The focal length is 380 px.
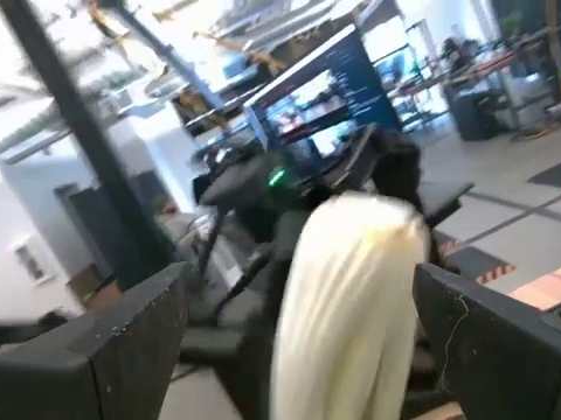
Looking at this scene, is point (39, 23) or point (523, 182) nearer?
point (39, 23)

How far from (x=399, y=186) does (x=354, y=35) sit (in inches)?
18.51

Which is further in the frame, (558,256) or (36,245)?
(36,245)

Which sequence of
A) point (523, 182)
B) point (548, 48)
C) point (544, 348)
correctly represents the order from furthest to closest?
1. point (548, 48)
2. point (523, 182)
3. point (544, 348)

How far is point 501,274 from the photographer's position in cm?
225.9

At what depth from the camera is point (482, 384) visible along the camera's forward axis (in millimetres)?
80

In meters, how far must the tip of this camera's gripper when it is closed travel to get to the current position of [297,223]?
0.189

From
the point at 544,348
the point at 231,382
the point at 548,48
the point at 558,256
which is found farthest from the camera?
the point at 548,48

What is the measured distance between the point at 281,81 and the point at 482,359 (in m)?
1.139

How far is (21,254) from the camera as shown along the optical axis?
14.340ft

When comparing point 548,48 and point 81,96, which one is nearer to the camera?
point 81,96

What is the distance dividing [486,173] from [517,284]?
6.550 feet

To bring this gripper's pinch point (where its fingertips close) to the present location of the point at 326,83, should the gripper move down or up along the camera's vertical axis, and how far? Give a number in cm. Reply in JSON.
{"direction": "up", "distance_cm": 35.2}

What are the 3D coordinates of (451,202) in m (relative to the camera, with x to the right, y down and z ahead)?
(0.465, -0.021, 1.044)

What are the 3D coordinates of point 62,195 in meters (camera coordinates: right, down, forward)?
(-2.713, -0.182, 4.622)

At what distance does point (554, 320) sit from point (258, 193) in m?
0.238

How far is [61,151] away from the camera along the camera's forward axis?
4.631 meters

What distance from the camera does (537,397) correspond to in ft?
0.217

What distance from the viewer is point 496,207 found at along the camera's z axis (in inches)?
120.99

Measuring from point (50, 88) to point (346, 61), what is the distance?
66.3cm

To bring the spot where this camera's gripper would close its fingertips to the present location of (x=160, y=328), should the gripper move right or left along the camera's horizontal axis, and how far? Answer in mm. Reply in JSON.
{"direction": "left", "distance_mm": 33}

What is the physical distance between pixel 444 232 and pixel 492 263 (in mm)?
674

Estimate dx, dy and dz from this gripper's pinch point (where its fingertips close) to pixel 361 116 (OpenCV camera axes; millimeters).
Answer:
(197, -256, 855)

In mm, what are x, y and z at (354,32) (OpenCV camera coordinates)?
(168, -405, 867)

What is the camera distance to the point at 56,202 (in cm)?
458.6

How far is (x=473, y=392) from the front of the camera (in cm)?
8.2

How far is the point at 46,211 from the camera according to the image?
4519mm
